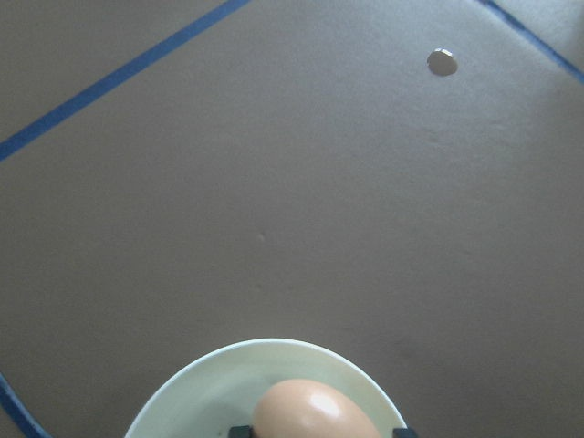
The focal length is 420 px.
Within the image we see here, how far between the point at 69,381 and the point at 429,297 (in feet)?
0.629

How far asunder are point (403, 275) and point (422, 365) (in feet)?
0.163

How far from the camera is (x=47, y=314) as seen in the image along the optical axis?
213mm

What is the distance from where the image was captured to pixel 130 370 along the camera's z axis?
0.209 m

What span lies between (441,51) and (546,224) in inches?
5.60

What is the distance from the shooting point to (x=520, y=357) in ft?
0.770

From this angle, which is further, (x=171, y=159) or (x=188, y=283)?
(x=171, y=159)

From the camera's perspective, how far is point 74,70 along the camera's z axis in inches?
10.44

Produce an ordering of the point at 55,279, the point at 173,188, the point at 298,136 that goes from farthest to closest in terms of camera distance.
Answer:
the point at 298,136, the point at 173,188, the point at 55,279

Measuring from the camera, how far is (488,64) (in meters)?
0.310

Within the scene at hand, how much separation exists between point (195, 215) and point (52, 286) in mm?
81

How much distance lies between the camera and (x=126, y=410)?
0.203 m

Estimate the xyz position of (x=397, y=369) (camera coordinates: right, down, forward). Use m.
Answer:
(0.056, 0.078, 0.225)

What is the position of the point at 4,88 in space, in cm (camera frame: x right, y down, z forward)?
(-17.4, -8.1, 25.5)

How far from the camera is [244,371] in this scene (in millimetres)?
197

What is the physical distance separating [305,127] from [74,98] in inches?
5.61

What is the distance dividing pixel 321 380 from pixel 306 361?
0.037 feet

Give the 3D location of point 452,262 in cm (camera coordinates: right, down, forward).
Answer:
(9.4, 2.4, 25.1)

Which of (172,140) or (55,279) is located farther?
(172,140)

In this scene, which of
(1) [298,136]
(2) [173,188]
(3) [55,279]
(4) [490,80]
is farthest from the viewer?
(4) [490,80]

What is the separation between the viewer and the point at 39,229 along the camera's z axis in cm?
22.8

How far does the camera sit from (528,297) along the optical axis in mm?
248

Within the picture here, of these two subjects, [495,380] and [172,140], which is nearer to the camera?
[495,380]
